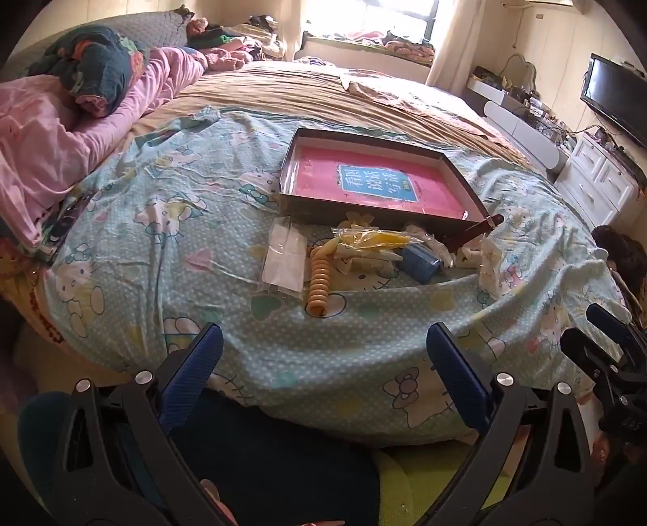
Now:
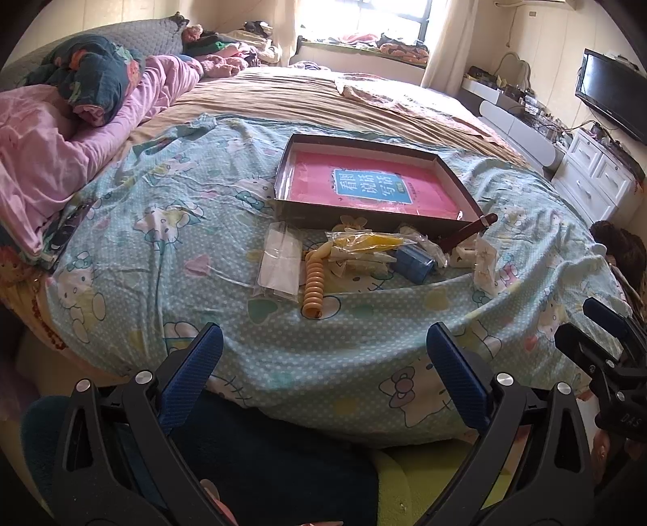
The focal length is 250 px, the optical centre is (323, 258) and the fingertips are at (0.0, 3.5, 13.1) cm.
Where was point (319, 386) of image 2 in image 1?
[323, 386]
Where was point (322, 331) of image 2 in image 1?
[326, 330]
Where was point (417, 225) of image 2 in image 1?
[423, 224]
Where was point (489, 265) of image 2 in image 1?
[494, 266]
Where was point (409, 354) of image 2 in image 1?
[415, 355]
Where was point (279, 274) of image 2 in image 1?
[283, 270]
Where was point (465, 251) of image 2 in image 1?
[470, 251]
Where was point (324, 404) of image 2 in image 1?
[327, 404]
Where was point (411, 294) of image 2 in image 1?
[417, 293]
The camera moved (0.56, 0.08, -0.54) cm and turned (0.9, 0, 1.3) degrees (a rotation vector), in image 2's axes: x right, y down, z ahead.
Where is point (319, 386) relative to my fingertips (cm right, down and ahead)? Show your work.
Match in image 1: (323, 386)
Lens distortion: small
Corrected for the turn = (323, 386) rotated by (-0.9, 0, -1.3) degrees = (326, 391)
Disparity in x = 326 - 319 = 7 px, too small to triangulate
Estimated depth ≈ 18.2 cm
Right of the camera ≈ -0.3 cm
Down from the camera ≈ 10.3 cm
Offset = (right, down, depth) - fingertips = (-0.3, 10.3, 18.2) - (0.0, 3.5, 13.1) = (-0.3, 6.8, 5.1) cm
If I closed now, would that point be between the fingertips? no
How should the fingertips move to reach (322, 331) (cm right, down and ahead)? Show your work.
Match in image 1: (326, 330)
Lens distortion: small
Corrected for the turn = (326, 330) rotated by (-0.9, 0, -1.3) degrees = (328, 334)
Disparity in x = 328 - 322 = 6 px, too small to triangulate
Estimated depth ≈ 21.6 cm
Right of the camera ≈ -0.1 cm
Down from the camera ≈ 6.5 cm
Offset = (right, down, depth) - fingertips = (-0.1, 6.5, 21.6) - (0.0, 3.5, 13.1) = (-0.1, 3.0, 8.5) cm
If I closed now, would that point be between the fingertips? no
